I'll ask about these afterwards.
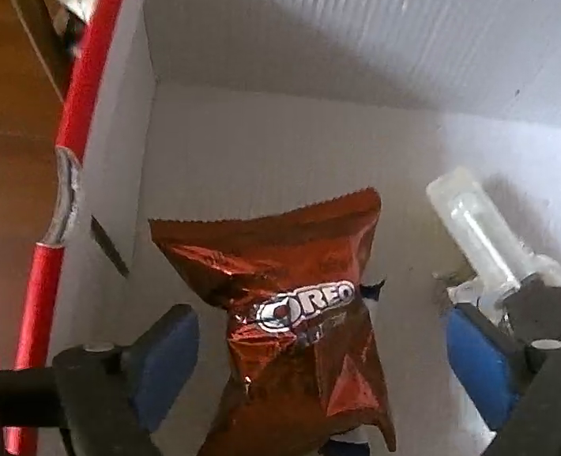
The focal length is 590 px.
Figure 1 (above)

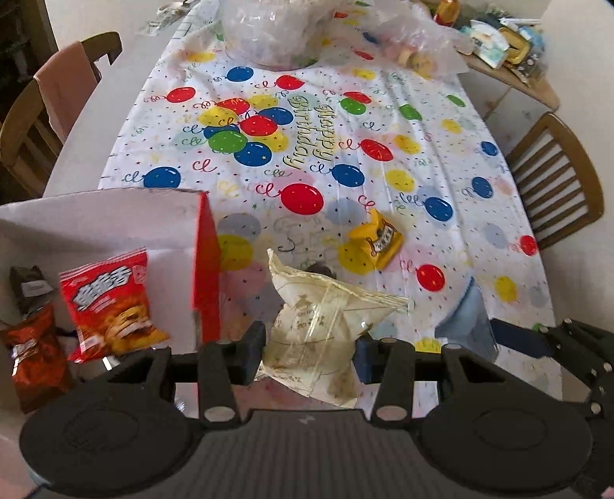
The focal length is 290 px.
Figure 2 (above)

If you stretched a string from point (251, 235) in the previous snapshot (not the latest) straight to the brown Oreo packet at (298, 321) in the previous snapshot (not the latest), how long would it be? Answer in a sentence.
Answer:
The distance of point (251, 235) in the previous snapshot (not the latest) from the brown Oreo packet at (298, 321) in the previous snapshot (not the latest) is about 0.032 meters.
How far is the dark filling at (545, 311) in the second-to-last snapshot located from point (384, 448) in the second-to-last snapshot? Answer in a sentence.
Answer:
From the dark filling at (545, 311) in the second-to-last snapshot to point (384, 448) in the second-to-last snapshot it is 0.088 meters.
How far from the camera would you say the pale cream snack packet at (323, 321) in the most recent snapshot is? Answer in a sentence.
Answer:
In camera coordinates, the pale cream snack packet at (323, 321) in the most recent snapshot has a depth of 0.130 meters.
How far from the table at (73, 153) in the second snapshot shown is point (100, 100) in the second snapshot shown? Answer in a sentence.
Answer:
The direct distance between point (100, 100) in the second snapshot shown and the table at (73, 153) in the second snapshot shown works out to 0.128 meters.
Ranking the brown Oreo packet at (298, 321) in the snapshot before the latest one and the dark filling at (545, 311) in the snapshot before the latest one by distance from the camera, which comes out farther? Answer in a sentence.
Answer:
Of the brown Oreo packet at (298, 321) in the snapshot before the latest one and the dark filling at (545, 311) in the snapshot before the latest one, the camera is farther from the dark filling.
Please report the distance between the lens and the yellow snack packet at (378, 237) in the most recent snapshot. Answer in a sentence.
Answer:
The distance from the camera to the yellow snack packet at (378, 237) in the most recent snapshot is 0.320 meters.
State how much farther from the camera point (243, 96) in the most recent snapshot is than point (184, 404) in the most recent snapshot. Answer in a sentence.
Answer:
The front-to-back separation from point (184, 404) in the most recent snapshot back to point (243, 96) in the most recent snapshot is 0.178 meters.
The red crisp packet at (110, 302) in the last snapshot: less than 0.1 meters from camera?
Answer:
No
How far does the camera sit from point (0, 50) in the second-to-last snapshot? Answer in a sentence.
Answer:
The depth at point (0, 50) in the second-to-last snapshot is 1.103 meters.
